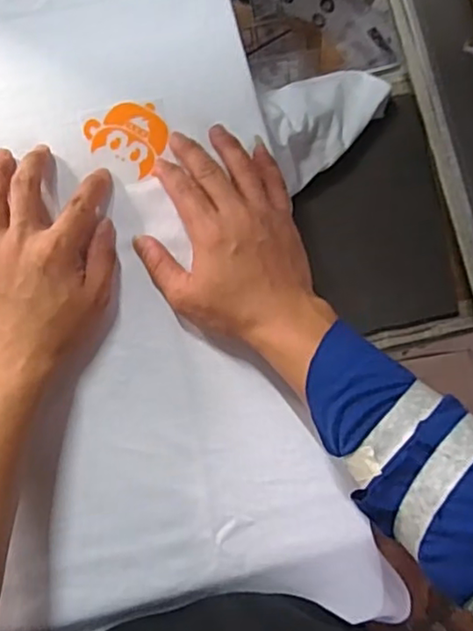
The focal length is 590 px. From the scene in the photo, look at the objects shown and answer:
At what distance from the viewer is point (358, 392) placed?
1.255 ft

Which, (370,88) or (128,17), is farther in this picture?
(370,88)

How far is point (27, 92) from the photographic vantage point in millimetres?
454

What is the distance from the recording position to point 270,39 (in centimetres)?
109.2

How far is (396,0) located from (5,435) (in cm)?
48.3

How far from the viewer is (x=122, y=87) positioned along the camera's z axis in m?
0.473

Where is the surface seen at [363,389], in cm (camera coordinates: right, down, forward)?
(7.5, 4.7, 38.2)

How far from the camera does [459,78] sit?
53.3 cm

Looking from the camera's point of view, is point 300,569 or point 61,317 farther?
point 300,569

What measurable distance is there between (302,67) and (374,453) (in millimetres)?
899

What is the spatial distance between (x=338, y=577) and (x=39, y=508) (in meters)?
0.232

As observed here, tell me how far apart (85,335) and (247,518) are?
183mm

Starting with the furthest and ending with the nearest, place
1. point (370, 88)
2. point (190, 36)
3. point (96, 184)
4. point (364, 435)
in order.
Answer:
point (370, 88) > point (190, 36) > point (96, 184) > point (364, 435)

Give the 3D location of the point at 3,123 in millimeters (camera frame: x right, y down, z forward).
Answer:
(-180, -146, 445)

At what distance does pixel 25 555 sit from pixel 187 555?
0.121 meters

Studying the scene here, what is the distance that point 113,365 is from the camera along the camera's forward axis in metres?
0.439

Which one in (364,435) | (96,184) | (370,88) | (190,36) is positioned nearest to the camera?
(364,435)

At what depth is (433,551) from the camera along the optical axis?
34.7 cm

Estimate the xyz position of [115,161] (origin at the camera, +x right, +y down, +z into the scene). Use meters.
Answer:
(-0.096, -0.118, 0.460)

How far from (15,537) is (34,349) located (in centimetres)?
14.8

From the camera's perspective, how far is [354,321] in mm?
626

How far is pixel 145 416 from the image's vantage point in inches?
17.27

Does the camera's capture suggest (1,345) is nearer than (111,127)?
Yes
